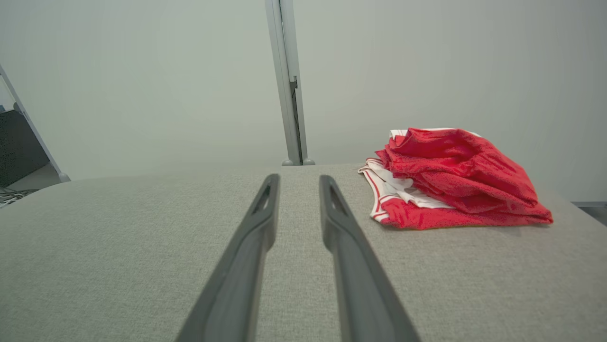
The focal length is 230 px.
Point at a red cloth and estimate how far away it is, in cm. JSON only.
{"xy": [460, 170], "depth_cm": 26.7}
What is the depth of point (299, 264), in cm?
24.1
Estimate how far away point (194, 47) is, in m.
0.66
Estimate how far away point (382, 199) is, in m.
0.31
